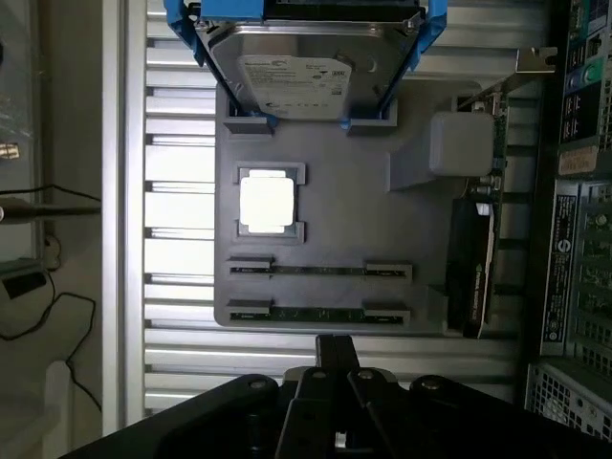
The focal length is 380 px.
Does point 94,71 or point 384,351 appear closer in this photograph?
point 384,351

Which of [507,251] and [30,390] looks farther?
[30,390]

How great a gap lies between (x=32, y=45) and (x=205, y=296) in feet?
3.66

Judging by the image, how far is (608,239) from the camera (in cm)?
26.6

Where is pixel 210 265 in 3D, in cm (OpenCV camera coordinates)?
(-8.1, 2.7, 32.2)

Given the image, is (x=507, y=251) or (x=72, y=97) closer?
(x=507, y=251)

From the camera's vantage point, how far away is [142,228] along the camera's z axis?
321 mm

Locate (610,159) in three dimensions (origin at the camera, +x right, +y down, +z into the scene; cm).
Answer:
(19.9, -4.9, 24.3)

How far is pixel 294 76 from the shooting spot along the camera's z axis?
21.0 cm

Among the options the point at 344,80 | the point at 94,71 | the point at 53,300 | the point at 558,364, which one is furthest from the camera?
the point at 53,300

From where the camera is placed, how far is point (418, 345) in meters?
0.32

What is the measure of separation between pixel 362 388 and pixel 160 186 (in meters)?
0.27

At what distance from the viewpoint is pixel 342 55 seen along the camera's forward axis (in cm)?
18.4

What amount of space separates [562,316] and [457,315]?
4.35 inches

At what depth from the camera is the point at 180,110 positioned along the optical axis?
12.46 inches

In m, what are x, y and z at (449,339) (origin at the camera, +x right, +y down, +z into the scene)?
(0.124, 0.091, 0.322)

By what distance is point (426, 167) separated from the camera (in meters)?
0.18

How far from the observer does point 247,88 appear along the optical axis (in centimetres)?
23.2

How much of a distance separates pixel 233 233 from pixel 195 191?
0.05 metres

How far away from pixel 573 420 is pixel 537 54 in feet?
0.81

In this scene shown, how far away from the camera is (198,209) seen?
0.32m

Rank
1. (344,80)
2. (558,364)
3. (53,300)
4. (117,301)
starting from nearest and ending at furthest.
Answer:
(344,80), (558,364), (117,301), (53,300)

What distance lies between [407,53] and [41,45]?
133.8 cm
